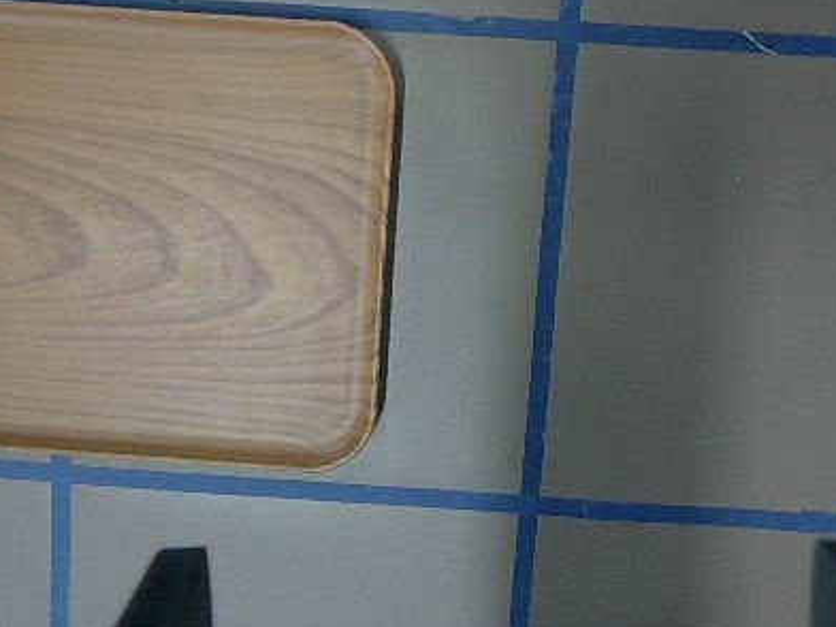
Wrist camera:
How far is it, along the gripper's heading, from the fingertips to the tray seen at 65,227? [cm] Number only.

33.8

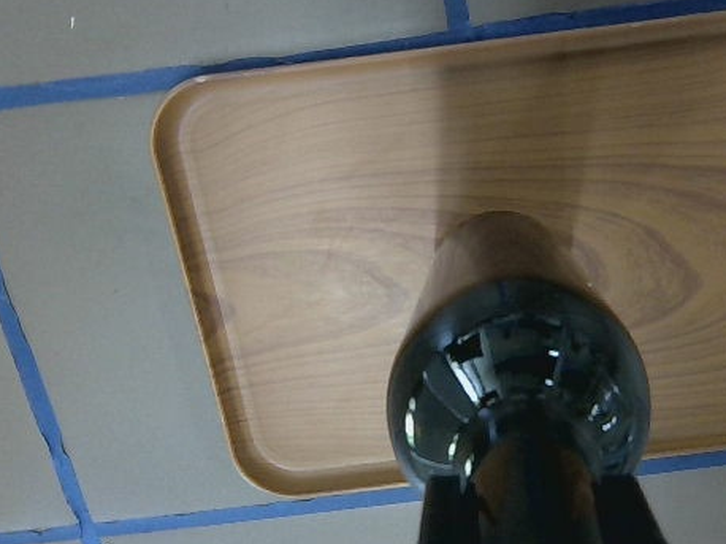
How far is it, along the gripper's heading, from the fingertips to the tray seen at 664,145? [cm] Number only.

20.3

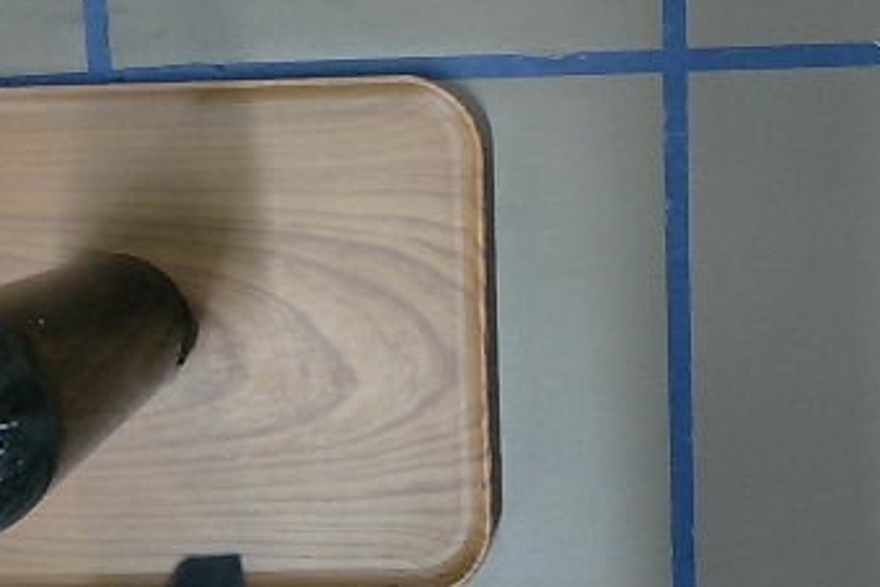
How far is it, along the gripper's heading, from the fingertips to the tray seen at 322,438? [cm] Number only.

34.7

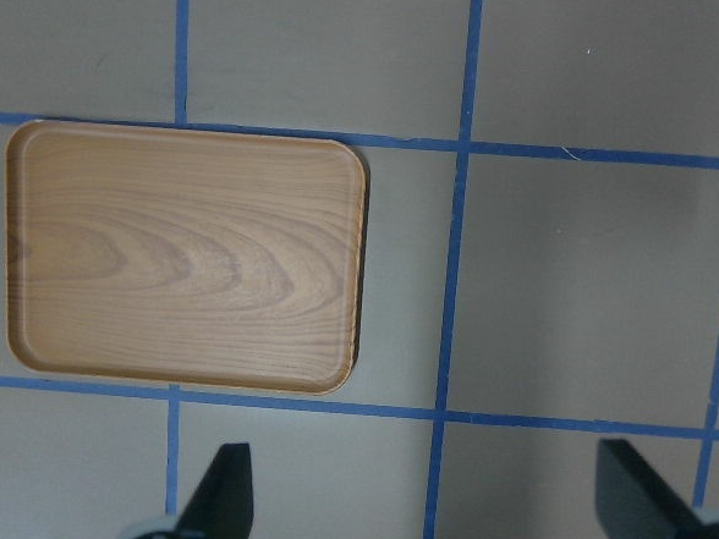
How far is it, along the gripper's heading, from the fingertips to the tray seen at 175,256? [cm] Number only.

34.5

